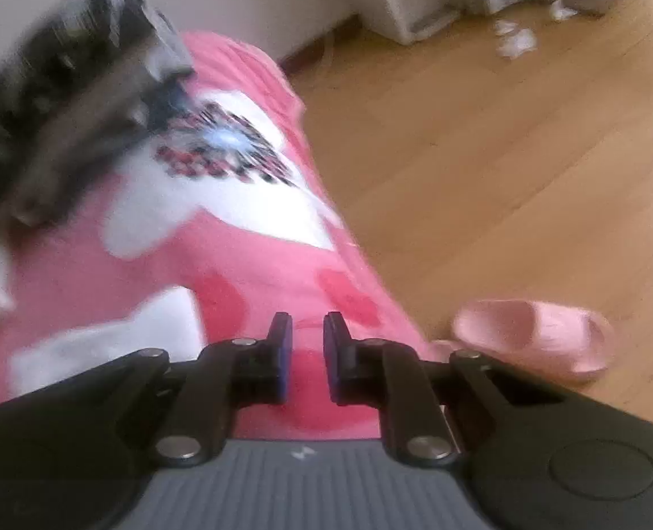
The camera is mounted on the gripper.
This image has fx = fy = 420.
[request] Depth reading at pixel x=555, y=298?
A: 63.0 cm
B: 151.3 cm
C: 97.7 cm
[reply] A
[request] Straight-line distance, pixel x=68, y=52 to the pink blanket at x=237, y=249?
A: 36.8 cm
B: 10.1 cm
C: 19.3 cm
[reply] C
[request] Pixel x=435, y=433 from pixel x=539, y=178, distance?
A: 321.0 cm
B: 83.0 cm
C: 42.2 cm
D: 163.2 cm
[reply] B
